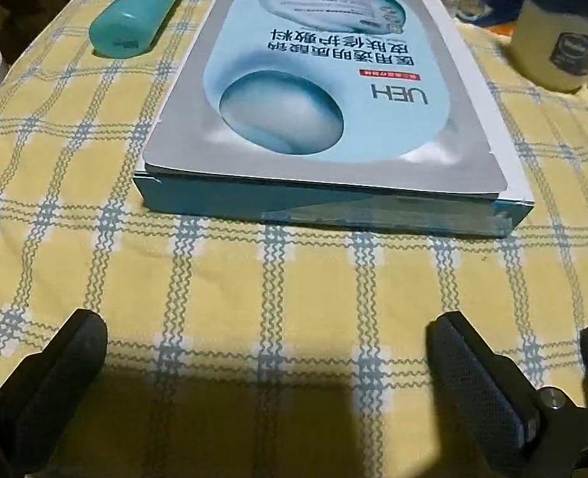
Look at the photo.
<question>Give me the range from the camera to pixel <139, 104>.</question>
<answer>It's roughly 160mm from the lens.</answer>
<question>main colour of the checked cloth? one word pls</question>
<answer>Yellow</answer>
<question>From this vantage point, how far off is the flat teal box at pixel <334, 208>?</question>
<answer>The depth is 122mm.</answer>
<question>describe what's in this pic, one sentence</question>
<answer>A gripper's two dark fingers are over a yellow checked cloth, with a silver and light blue sachet lying on a flat teal and white box ahead, a teal tube at the upper left and a cream container at the upper right.</answer>
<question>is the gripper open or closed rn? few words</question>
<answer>Open, fingers wide apart</answer>
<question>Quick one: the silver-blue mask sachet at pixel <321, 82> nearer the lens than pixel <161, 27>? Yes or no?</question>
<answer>yes</answer>
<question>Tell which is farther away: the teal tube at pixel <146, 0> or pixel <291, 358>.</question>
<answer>That's the teal tube at pixel <146, 0>.</answer>
